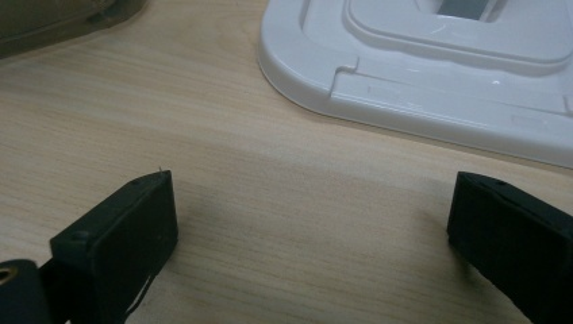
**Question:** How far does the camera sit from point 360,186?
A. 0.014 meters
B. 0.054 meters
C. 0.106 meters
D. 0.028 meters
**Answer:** C. 0.106 meters

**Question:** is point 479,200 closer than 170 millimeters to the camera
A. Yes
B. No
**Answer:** A. Yes

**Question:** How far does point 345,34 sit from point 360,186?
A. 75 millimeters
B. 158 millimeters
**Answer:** A. 75 millimeters

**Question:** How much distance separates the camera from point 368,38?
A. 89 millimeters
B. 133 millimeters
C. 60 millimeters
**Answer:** B. 133 millimeters

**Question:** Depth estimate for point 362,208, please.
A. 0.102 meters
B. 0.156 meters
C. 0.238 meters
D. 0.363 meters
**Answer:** A. 0.102 meters

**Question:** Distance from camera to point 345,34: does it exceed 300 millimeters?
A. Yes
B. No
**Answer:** B. No

